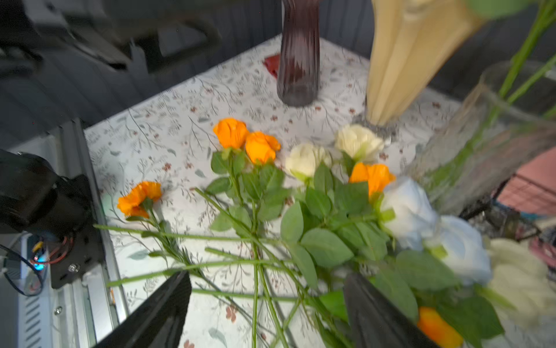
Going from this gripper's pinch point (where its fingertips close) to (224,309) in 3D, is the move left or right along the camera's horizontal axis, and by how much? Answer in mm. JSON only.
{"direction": "left", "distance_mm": 61}

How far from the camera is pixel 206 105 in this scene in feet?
1.595

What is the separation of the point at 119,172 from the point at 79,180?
0.074 meters

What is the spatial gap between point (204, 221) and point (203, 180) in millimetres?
79

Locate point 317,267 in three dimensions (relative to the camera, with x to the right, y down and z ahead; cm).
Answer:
(6.4, 12.1, 26.0)

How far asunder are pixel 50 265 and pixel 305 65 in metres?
0.521

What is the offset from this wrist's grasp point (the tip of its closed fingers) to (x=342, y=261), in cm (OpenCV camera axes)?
(8.1, 4.5, 12.3)

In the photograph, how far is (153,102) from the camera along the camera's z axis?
509mm

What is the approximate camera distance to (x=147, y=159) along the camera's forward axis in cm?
40.8

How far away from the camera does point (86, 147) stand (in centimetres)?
44.3

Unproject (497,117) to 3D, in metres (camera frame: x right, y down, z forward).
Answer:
(0.186, -0.040, 0.158)

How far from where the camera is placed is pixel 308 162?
0.317 meters

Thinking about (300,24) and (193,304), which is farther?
(300,24)

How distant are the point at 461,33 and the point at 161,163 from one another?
479mm

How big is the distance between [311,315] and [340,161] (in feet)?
0.747

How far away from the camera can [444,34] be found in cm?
21.0

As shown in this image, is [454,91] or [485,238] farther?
[454,91]

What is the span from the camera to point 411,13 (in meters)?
0.200

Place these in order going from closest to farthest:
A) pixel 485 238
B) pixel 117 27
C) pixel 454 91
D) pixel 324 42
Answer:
pixel 117 27, pixel 485 238, pixel 454 91, pixel 324 42

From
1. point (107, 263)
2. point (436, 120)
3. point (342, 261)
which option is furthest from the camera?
point (436, 120)

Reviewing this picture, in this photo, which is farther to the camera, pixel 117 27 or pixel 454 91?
pixel 454 91

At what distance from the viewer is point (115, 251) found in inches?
12.24

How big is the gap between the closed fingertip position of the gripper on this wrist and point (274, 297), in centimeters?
19.6

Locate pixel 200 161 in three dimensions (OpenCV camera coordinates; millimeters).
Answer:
(-140, -16, 394)

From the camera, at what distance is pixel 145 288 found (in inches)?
11.01

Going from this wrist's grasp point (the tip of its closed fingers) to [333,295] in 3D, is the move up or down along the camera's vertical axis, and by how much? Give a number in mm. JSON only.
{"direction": "down", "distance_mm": 92}

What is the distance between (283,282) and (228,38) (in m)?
0.670
